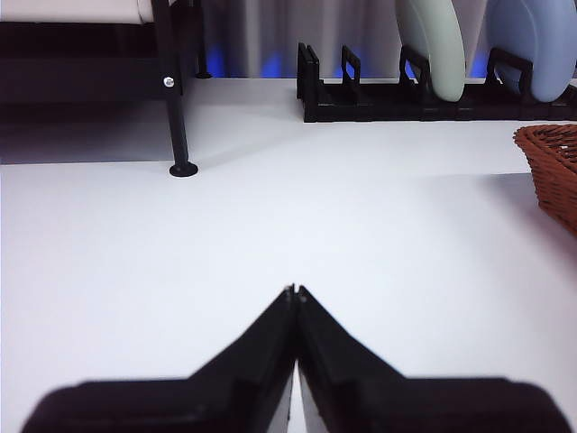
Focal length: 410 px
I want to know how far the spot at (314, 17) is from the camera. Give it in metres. 0.698
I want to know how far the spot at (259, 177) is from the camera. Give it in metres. 0.419
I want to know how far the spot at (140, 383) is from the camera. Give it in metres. 0.056
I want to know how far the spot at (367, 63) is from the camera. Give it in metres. 0.753
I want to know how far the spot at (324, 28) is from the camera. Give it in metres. 0.704
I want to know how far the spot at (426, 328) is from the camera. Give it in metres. 0.258
